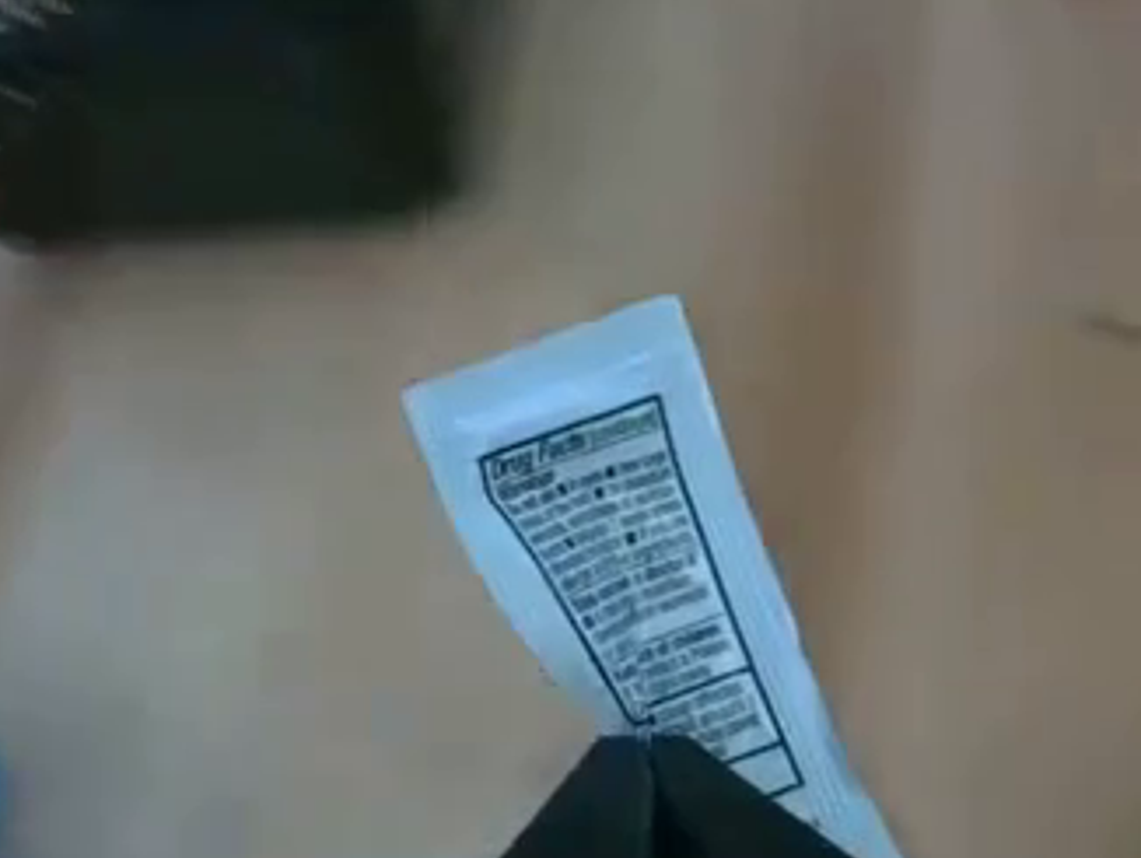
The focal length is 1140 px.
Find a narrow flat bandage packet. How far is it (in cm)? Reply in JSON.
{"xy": [638, 590], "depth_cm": 11.3}
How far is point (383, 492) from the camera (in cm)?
16.0
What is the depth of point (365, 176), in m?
0.17
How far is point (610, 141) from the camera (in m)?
0.17
